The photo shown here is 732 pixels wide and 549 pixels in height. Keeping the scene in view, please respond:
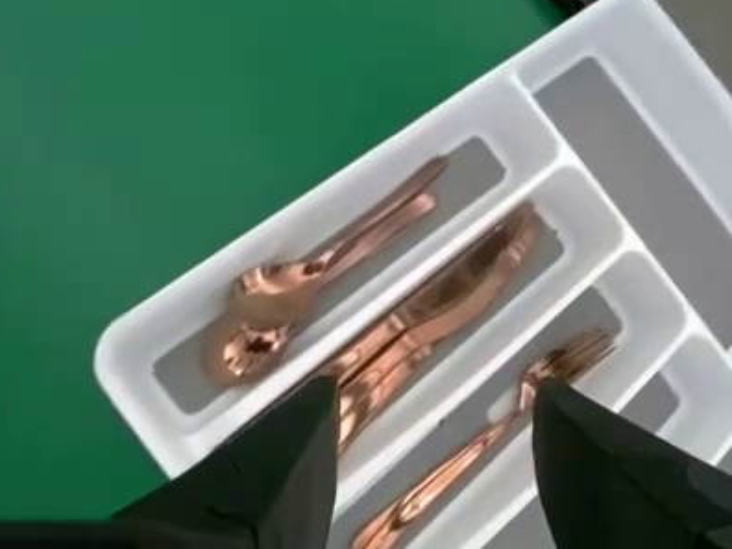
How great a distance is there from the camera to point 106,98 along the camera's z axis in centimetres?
31.5

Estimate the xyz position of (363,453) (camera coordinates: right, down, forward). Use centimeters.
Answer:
(-0.1, 8.8, 28.9)

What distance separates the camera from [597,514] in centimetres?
7.7

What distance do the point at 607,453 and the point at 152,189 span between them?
0.926 ft

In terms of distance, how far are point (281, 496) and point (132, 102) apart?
30.1cm

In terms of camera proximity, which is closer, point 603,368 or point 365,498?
point 365,498

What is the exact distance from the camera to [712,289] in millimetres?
389

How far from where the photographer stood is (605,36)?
391 millimetres

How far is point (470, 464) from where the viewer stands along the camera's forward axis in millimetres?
313

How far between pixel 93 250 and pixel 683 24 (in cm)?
186.6

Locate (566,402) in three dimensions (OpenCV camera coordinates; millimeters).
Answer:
(32, 20, 92)

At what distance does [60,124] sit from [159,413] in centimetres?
15.6

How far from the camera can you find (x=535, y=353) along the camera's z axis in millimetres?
339

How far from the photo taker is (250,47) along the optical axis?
0.345 m

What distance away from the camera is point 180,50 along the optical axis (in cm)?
33.3

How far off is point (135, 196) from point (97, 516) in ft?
0.505

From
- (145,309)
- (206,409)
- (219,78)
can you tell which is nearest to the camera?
(145,309)

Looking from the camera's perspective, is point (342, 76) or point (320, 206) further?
point (342, 76)

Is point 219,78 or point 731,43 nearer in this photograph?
point 219,78

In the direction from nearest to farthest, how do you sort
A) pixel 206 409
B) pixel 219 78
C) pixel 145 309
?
pixel 145 309 < pixel 206 409 < pixel 219 78

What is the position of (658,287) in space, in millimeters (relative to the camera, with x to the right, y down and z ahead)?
(166, 7, 334)

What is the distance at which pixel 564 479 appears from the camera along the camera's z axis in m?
0.088

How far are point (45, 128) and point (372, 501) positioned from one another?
0.818 ft
